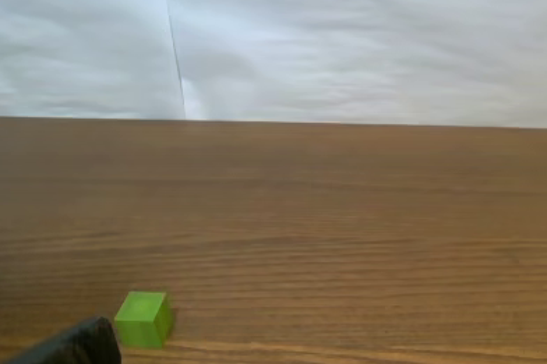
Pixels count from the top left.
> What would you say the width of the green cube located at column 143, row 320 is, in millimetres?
A grasp on the green cube located at column 143, row 320 requires a jaw opening of about 37 millimetres.
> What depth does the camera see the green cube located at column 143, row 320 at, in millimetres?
The green cube located at column 143, row 320 is at a depth of 302 millimetres.
